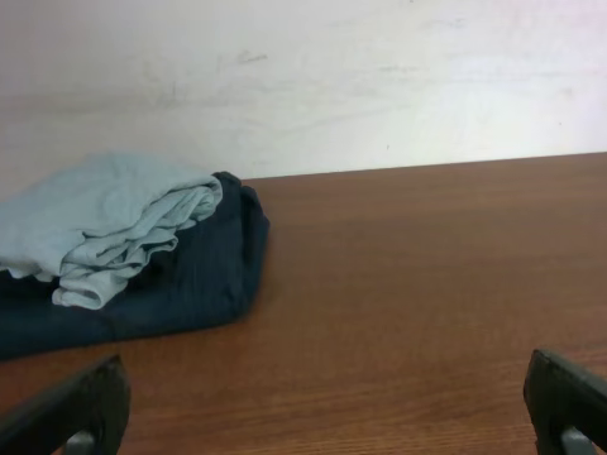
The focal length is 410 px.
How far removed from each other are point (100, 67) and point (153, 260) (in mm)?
323

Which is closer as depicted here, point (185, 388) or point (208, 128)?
point (185, 388)

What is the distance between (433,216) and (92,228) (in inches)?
14.08

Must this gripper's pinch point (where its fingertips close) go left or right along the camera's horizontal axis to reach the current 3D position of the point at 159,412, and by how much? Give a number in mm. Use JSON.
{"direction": "left", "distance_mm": 103}

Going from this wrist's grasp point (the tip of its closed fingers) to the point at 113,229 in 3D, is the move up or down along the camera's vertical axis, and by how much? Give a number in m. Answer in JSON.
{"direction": "up", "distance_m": 0.032}

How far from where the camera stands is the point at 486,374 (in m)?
0.29

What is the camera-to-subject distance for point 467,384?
0.28 metres

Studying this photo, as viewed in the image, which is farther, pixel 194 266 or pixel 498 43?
pixel 498 43

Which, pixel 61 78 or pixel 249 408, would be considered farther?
pixel 61 78

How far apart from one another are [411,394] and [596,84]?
1.820 ft

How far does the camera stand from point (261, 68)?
1.793ft

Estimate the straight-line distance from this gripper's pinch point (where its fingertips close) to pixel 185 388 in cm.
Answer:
24.2

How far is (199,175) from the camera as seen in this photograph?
0.44m

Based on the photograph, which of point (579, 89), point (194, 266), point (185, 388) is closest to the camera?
point (185, 388)

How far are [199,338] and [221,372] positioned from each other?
4.6cm

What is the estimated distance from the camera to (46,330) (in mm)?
326

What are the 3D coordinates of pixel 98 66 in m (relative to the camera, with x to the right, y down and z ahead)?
(-0.263, -0.207, 0.542)

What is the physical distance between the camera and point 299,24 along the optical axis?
0.52 metres

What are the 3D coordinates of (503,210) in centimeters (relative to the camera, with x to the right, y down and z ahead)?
(24.4, -2.1, 48.5)

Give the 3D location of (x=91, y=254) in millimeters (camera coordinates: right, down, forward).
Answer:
(-161, 21, 322)

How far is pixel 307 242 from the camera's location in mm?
461

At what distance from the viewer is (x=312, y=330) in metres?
0.34

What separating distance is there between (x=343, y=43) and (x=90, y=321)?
1.421 ft

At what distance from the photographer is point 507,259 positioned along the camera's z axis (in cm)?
40.0

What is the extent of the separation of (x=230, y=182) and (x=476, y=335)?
1.054 ft

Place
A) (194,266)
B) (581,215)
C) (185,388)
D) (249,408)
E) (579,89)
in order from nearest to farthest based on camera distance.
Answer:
(249,408), (185,388), (194,266), (581,215), (579,89)

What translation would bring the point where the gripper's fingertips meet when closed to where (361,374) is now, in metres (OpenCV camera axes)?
(0.037, 0.074, 0.203)
